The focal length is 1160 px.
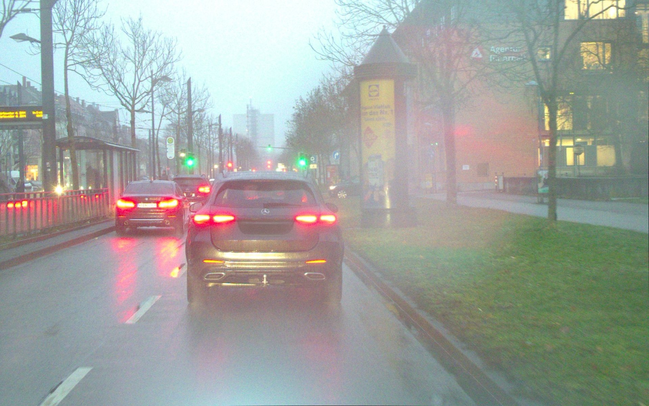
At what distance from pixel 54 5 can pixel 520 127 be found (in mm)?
51934

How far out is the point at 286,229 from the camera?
1293 centimetres

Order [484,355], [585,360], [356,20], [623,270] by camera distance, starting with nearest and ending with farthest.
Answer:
[585,360] → [484,355] → [623,270] → [356,20]

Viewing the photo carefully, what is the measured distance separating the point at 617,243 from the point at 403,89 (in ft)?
37.5

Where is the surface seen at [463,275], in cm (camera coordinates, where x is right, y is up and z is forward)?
(196, -105, 1609)

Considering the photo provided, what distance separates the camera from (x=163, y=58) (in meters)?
49.4

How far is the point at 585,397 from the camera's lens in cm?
724

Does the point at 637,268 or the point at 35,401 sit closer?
the point at 35,401

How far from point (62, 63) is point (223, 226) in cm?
1757

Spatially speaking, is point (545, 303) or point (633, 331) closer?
point (633, 331)

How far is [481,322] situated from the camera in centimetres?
1098

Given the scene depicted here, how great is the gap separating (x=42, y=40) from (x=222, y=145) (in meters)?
17.6

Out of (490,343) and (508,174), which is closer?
(490,343)

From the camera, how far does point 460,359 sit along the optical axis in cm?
949

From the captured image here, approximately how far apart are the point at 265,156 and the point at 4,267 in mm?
7738

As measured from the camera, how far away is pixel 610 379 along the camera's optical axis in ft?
25.2

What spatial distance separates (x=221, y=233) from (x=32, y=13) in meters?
12.2

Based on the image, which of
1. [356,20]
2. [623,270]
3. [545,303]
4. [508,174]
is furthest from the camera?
[508,174]

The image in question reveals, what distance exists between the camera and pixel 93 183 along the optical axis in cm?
3797

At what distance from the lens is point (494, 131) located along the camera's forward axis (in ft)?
253

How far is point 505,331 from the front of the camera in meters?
10.2

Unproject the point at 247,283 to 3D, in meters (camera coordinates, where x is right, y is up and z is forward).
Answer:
(-0.83, -0.94, 12.99)

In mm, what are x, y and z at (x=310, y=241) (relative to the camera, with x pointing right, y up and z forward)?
(-133, -473, 12942)
